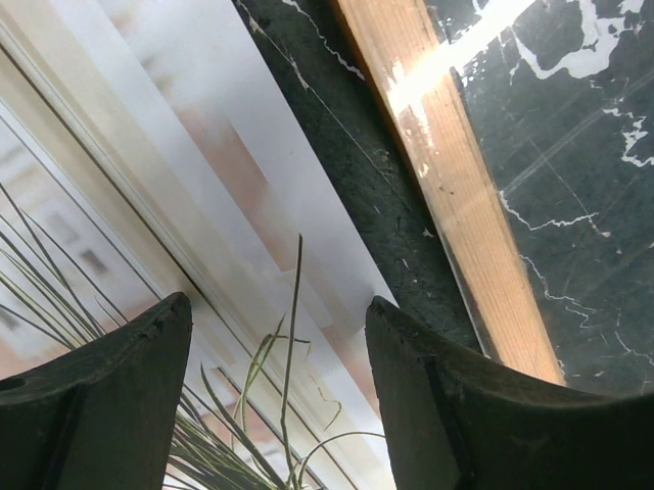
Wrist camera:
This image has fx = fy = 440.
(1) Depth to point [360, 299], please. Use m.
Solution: around 0.151 m
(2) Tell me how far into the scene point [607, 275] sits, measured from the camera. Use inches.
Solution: around 6.3 in
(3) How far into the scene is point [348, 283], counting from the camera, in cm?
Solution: around 14.8 cm
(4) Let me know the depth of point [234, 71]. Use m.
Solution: around 0.113 m
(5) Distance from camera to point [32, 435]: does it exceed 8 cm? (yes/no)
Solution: no
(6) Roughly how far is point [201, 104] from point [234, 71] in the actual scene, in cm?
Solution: around 1.2 cm
